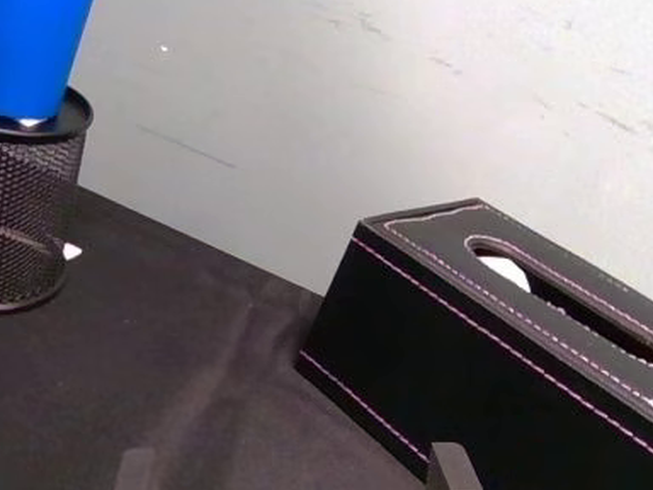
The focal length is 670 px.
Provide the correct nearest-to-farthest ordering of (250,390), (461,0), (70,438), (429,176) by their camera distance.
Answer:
(70,438), (250,390), (461,0), (429,176)

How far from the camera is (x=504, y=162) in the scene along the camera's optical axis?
651mm

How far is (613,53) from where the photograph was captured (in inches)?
23.49

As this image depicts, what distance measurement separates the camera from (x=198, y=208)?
0.749 meters

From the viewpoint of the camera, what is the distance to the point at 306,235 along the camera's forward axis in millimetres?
730

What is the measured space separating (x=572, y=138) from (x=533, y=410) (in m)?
0.399

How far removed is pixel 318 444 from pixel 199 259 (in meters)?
0.158

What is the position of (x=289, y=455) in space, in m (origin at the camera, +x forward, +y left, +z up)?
(0.308, 0.017, -0.097)

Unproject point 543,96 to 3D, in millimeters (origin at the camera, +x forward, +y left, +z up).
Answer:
(621, -190, 132)

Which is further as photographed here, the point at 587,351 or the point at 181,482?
the point at 587,351

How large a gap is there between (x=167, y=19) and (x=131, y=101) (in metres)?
0.099

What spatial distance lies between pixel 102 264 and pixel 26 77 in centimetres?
13.8

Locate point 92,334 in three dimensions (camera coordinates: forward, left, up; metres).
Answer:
(0.326, 0.118, -0.045)

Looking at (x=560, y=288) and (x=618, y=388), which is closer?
(x=618, y=388)

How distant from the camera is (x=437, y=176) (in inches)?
26.40

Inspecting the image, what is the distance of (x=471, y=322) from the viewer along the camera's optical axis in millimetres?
301

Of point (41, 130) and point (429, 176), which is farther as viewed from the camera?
point (429, 176)

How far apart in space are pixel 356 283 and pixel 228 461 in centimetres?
10.6

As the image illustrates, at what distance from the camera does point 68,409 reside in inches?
10.93

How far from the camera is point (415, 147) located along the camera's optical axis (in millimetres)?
665

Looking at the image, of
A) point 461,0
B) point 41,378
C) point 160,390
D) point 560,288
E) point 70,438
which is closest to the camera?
point 70,438

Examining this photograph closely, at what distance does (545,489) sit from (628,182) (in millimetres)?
413

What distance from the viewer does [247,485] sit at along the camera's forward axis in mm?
281
